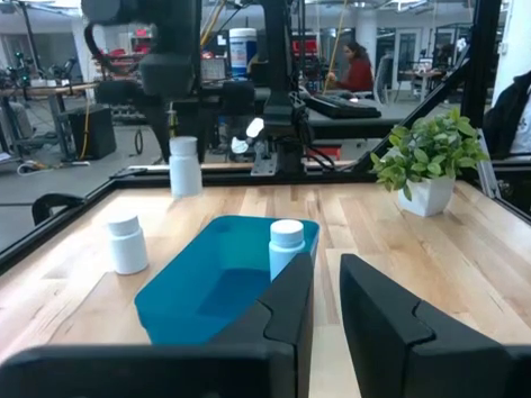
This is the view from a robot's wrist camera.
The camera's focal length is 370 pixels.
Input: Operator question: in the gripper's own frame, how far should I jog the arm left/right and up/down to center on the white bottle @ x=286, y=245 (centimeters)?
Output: 1.8 left, 10.2 down
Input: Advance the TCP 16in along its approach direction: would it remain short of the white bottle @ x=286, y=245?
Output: No.
